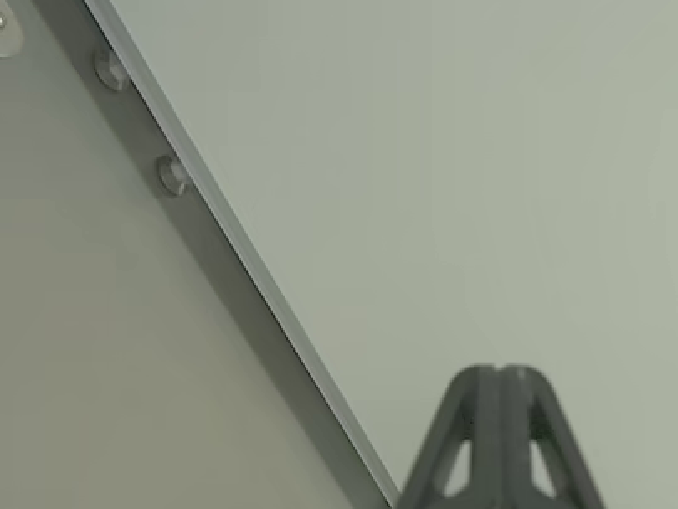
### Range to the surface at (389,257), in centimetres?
69.8 cm, roughly.

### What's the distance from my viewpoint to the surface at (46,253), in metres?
Looks like 0.637 m.

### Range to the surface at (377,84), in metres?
Its depth is about 0.624 m.

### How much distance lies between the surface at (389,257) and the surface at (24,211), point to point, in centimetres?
About 27.4 cm, straight-line.

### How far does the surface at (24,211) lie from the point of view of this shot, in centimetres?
Depth: 63.3 cm.

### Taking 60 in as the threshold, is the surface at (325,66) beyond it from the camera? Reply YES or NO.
NO

